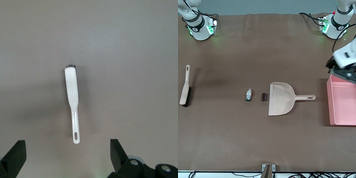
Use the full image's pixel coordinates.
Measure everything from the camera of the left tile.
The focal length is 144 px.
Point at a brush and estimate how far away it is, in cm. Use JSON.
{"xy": [72, 97], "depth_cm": 53.0}
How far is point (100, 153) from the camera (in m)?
0.62
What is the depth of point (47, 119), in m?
0.60
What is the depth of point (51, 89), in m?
0.57
